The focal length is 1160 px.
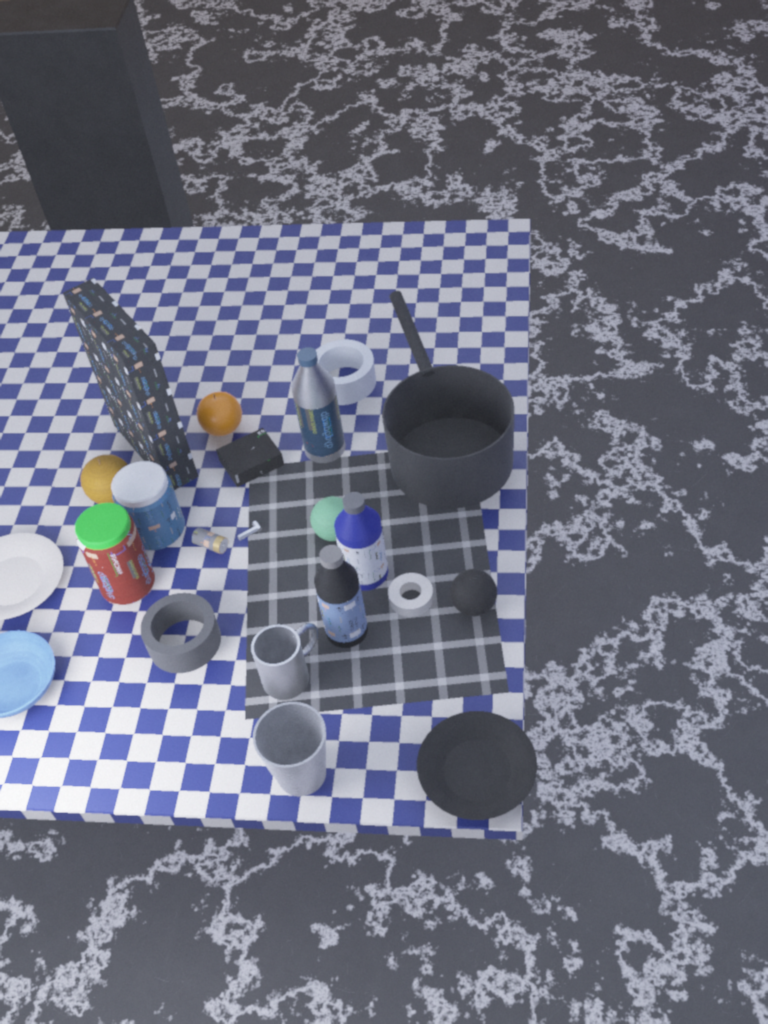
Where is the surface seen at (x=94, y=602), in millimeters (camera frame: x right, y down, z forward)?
(-430, 134, 1728)

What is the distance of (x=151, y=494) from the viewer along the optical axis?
1699mm

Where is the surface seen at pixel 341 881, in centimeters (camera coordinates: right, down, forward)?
(-7.5, 65.6, 206.5)

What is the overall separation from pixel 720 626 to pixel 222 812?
48.32 inches

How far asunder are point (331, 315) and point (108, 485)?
0.55 m

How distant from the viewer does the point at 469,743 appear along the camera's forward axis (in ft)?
4.97

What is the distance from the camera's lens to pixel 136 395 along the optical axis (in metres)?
1.69

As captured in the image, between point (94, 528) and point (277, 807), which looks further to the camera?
point (94, 528)

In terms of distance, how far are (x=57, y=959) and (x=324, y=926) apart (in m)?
0.47

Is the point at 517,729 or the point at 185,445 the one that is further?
the point at 185,445

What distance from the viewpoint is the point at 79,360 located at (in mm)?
2083

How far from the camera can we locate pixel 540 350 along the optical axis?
289.6 centimetres

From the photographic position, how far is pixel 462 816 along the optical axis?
1433 millimetres

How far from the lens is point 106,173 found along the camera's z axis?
299.1 centimetres

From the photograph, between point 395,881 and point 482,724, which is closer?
point 482,724

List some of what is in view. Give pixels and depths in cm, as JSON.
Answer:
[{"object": "jar", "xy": [114, 553], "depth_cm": 162.5}, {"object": "pot", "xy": [447, 429], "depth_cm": 188.1}]

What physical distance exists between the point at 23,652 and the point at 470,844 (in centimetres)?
88.5

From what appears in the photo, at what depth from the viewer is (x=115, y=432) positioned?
1.96 metres
